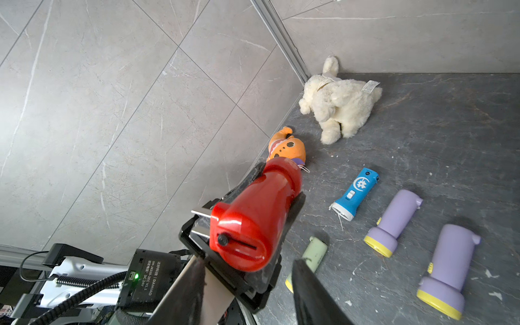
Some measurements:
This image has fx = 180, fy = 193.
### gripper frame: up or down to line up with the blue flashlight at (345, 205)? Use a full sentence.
In the gripper frame, pointing straight at the blue flashlight at (345, 205) requires the gripper to move down.

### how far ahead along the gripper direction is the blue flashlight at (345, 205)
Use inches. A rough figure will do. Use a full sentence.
The approach depth from the fingertips to the blue flashlight at (345, 205) is about 10 inches.

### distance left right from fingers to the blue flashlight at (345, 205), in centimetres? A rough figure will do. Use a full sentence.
The off-center distance of the blue flashlight at (345, 205) from the gripper centerline is 20 centimetres right.

